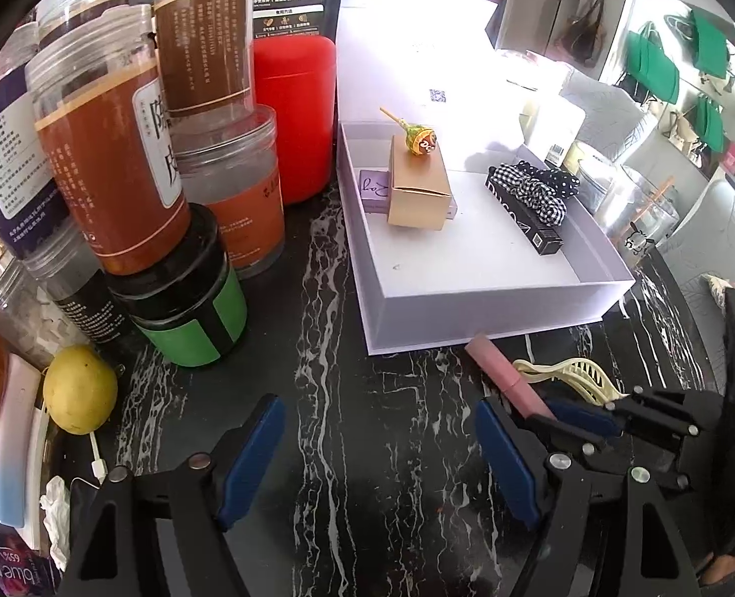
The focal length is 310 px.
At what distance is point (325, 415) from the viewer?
0.546 feet

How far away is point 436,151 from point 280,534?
30.5 centimetres

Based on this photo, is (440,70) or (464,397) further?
(440,70)

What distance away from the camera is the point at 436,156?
0.244 meters

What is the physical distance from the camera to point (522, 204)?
27.7cm

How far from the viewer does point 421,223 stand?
0.230 m

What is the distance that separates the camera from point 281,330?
7.74 inches

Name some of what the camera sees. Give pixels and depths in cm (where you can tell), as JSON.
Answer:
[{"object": "lollipop", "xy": [418, 137], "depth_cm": 22.2}, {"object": "purple card box", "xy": [372, 188], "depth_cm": 26.7}, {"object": "red canister", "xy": [292, 117], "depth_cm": 20.0}, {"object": "lemon", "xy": [79, 387]}, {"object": "long black box", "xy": [528, 217], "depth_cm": 26.8}, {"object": "gold carton", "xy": [418, 188], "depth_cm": 20.8}]

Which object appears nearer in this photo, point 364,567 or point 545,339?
point 364,567

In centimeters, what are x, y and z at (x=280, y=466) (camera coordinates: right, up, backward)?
(-4.9, -9.2, -14.6)

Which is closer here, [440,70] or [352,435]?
[352,435]

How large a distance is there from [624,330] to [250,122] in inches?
14.08

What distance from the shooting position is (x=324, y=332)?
19.9cm

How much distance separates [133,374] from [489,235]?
12.45 inches

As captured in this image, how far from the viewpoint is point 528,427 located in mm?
156

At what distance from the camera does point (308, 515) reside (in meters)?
0.131

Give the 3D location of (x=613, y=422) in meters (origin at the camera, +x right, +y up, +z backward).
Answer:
(0.142, -0.069, -0.124)

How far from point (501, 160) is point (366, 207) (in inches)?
7.76
